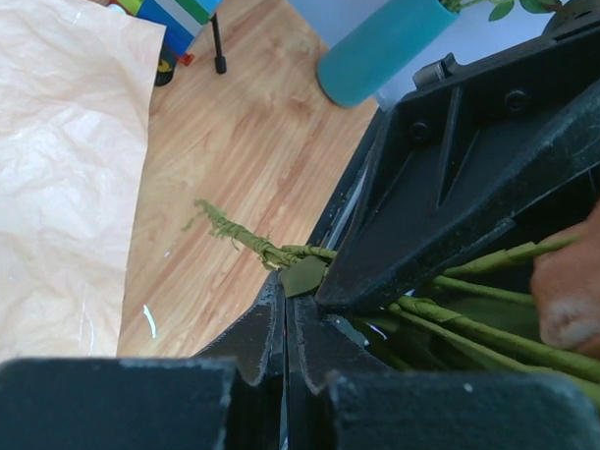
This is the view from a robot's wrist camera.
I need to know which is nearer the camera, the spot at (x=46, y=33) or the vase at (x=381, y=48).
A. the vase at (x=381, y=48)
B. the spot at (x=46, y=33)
B. the spot at (x=46, y=33)
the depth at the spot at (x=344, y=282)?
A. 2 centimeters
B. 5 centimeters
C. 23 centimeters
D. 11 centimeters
D. 11 centimeters
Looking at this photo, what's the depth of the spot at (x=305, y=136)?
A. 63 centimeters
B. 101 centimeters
A. 63 centimeters
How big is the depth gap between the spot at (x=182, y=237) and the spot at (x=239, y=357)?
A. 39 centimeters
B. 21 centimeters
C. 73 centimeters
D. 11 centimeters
A. 39 centimeters
